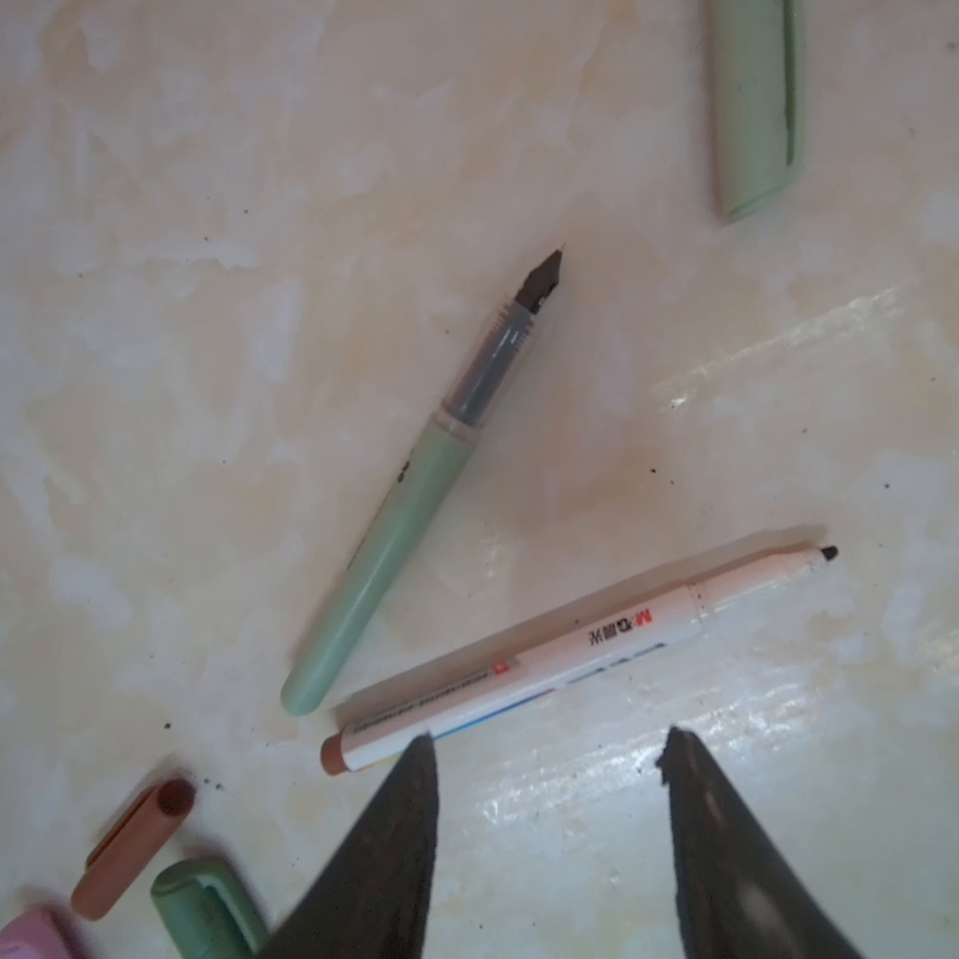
Query: If the image were flipped left-to-right, on which side of the uncapped white printed pen at column 524, row 674 would the brown cap at column 133, row 852 be, right or left?
Result: right
Query: To stop the brown cap at column 133, row 852 from being pushed sideways into the uncapped white printed pen at column 524, row 674, which side of the brown cap at column 133, row 852 should a stopper go on, left or right, as the camera sees it?
Result: right
